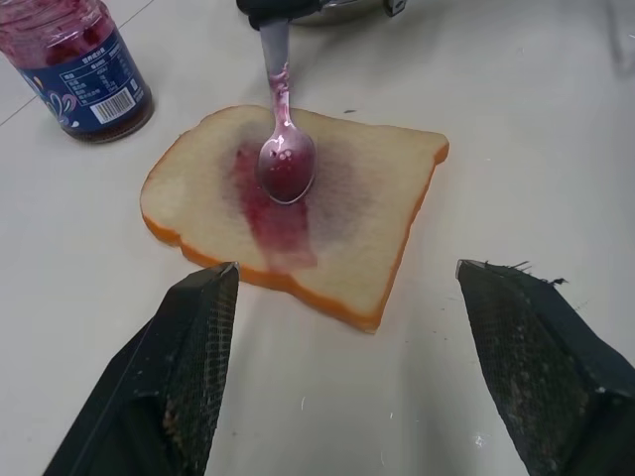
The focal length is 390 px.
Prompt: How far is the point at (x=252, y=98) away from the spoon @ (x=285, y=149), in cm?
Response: approximately 8.9 cm

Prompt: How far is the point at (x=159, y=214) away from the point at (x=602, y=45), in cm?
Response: approximately 27.2 cm

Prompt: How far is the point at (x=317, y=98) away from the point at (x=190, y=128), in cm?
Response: approximately 7.8 cm

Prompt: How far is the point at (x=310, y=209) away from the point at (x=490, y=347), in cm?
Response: approximately 10.4 cm

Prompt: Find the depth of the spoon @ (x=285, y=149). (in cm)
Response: approximately 17.5 cm

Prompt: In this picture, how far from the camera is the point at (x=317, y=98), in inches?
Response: approximately 9.4 in

